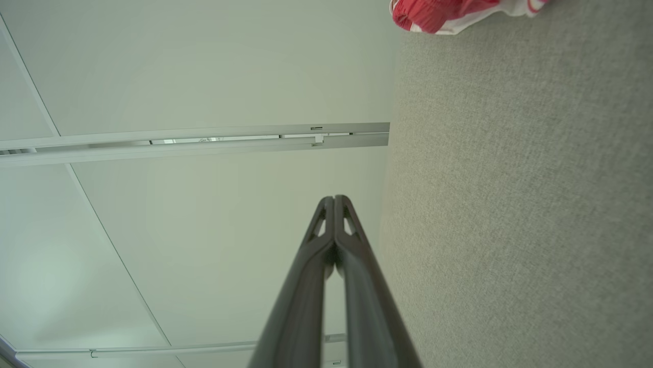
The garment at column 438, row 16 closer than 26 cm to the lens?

yes

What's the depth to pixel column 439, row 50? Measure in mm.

approx. 240 mm

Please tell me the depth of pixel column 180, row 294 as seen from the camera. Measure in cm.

approx. 97 cm

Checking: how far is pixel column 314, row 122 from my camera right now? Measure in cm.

approx. 71 cm

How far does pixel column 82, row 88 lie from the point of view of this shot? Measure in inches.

approx. 25 in

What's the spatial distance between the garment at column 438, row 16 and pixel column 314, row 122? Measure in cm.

approx. 57 cm

